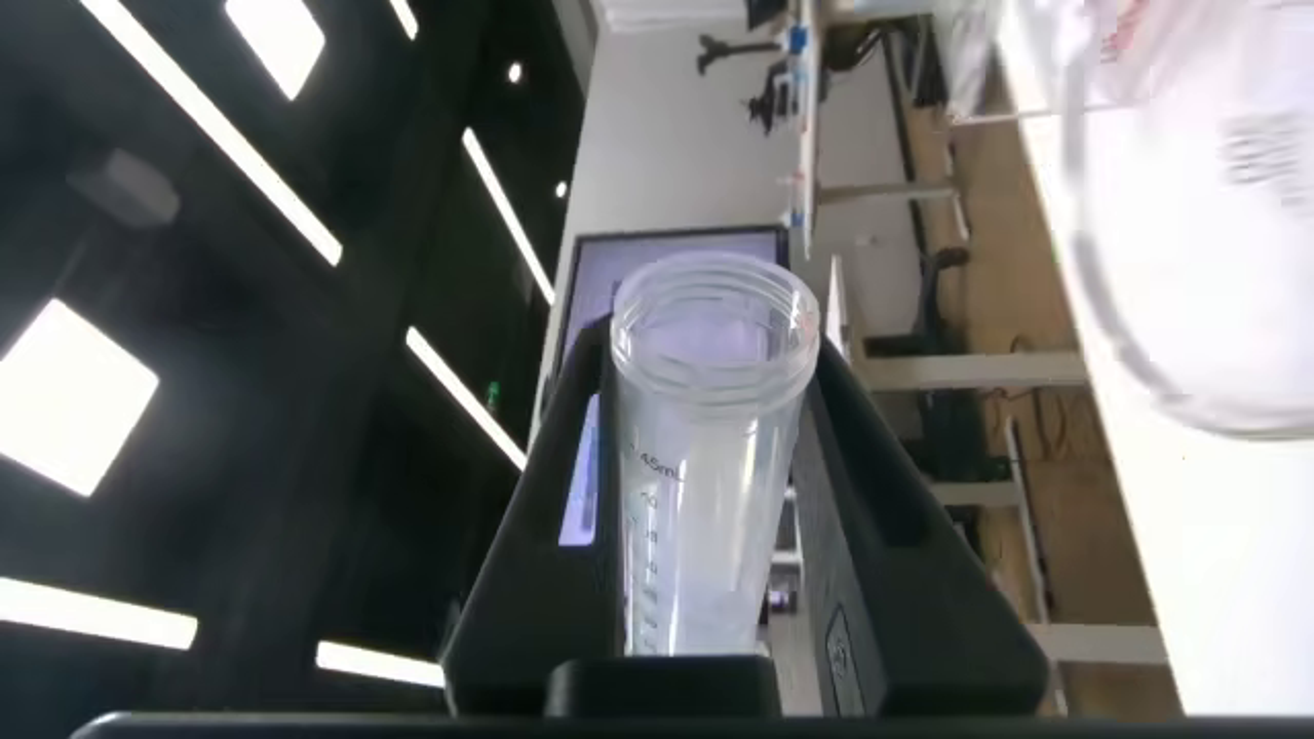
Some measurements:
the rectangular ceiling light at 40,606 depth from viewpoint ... 281.1 centimeters
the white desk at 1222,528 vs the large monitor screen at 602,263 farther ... the large monitor screen
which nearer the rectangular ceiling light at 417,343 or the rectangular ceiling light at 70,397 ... the rectangular ceiling light at 70,397
